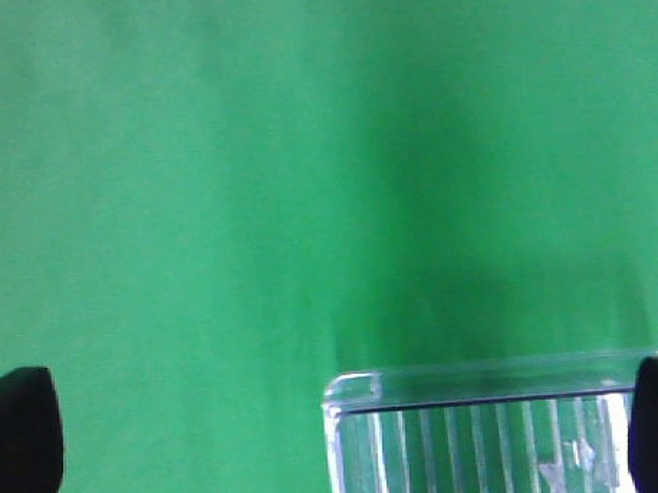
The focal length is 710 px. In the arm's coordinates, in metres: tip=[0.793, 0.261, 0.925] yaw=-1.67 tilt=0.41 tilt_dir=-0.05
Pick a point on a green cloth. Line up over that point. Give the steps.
Green cloth: pixel (221, 160)
Going straight down, the gripper lands at: (343, 316)
Offset right in the picture ≈ -0.055 m
Offset up in the picture ≈ 0.069 m
Picture right, in the arm's axes = (cos(yaw), sin(yaw)) = (cos(-1.67), sin(-1.67)) = (-0.099, -0.995)
Picture up, in the arm's axes = (-sin(yaw), cos(yaw)) = (0.995, -0.099)
Move = offset right × picture right + offset up × picture up = -0.055 × (-0.099, -0.995) + 0.069 × (0.995, -0.099) = (0.074, 0.048) m
Target = tip + move = (0.793, 0.261) + (0.074, 0.048) = (0.867, 0.309) m
Length of the move = √(0.074² + 0.048²) = 0.088 m
Already lined up (within 0.02 m)? 0.088 ≥ 0.02, so no
